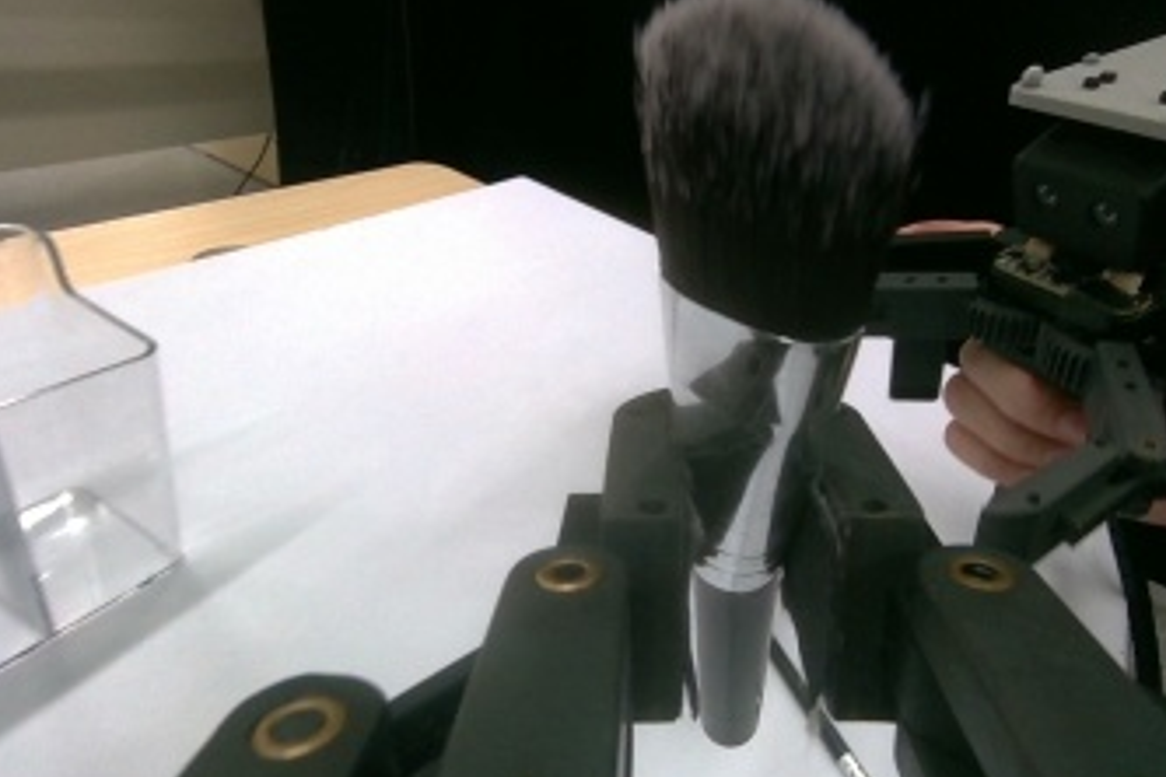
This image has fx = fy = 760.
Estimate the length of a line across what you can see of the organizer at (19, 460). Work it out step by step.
True span ≈ 11.5 cm
Opposite edges: (47, 239), (47, 638)
Span in pixels = 638 - 239 = 399 px
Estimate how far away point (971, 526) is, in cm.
38.0
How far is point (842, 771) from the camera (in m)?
0.252
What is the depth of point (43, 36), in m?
1.229
